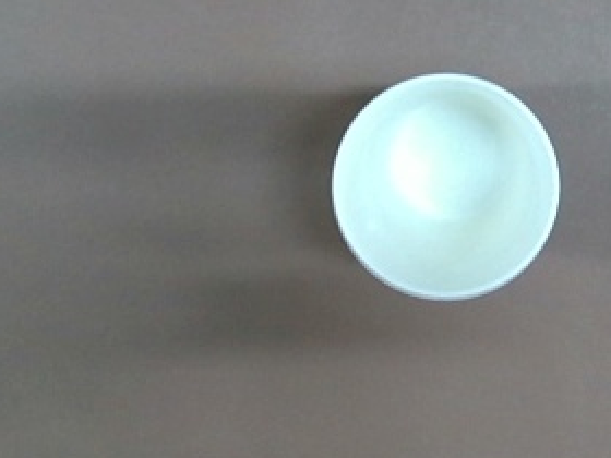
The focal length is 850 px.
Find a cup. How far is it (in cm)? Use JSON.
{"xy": [448, 186], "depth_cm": 36.3}
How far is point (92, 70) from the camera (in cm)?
36.8
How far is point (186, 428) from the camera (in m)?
0.385
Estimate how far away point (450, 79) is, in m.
0.283
